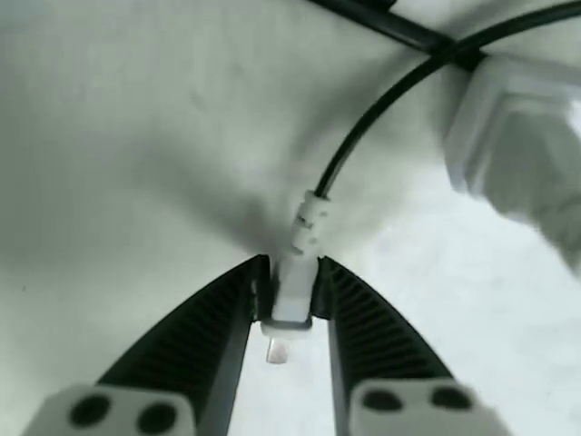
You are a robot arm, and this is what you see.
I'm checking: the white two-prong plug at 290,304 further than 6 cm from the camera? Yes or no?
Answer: Yes.
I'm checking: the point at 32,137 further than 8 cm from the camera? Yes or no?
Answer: Yes.
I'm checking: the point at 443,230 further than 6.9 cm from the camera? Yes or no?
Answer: Yes.
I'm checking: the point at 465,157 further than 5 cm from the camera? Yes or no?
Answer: Yes.
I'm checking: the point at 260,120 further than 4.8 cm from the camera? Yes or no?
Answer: Yes.
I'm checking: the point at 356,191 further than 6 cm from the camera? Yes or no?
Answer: Yes.
